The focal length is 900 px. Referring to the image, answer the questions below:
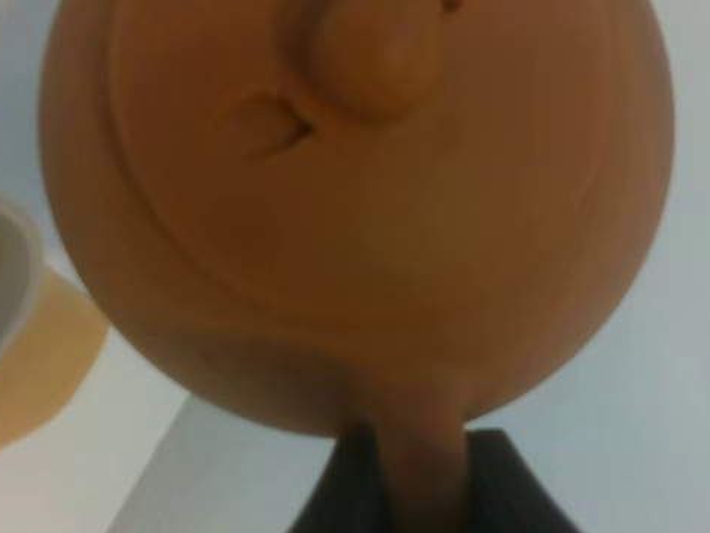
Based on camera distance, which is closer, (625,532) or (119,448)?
(119,448)

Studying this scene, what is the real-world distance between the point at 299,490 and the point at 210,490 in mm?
42

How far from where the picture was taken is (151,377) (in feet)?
1.187

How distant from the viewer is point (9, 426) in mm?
293

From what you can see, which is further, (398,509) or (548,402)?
(548,402)

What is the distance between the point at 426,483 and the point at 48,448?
0.842ft

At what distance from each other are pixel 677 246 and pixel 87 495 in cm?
27.2

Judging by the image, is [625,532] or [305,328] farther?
[625,532]

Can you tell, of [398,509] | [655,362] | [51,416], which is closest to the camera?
[398,509]

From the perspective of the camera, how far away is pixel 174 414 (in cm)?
38.8

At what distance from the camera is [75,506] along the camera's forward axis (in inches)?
14.24

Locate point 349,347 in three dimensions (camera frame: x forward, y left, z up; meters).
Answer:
(0.113, 0.001, -0.010)

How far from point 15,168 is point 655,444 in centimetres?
31.1

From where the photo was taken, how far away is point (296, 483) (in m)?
0.437

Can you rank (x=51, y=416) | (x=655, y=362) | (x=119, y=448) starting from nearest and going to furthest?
(x=51, y=416), (x=119, y=448), (x=655, y=362)

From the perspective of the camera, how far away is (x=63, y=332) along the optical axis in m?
0.287

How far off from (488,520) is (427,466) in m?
0.012

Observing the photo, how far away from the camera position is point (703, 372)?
0.417 m

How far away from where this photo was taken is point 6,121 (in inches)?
9.49

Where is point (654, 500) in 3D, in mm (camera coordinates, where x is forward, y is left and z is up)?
(431, -142, -111)

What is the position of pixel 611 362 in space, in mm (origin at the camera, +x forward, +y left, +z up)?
(424, -120, -45)

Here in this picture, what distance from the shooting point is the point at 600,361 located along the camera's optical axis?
0.424 m
